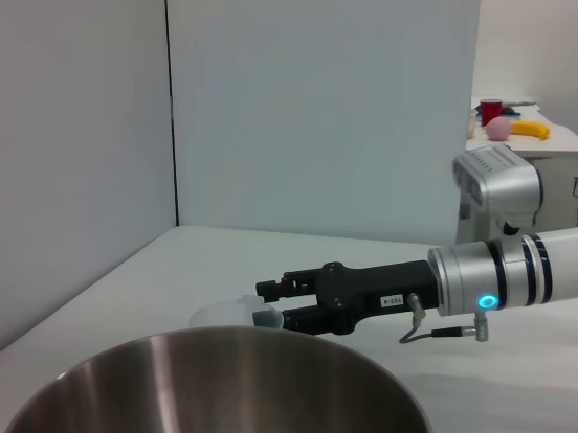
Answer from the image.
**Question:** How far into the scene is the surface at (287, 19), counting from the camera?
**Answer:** 82.0 cm

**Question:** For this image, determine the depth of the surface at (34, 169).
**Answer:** 60.9 cm

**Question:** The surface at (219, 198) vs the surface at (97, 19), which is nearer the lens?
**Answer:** the surface at (97, 19)

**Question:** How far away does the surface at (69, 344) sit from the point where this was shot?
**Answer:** 58.9 cm

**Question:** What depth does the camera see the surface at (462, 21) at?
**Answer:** 78.0 cm

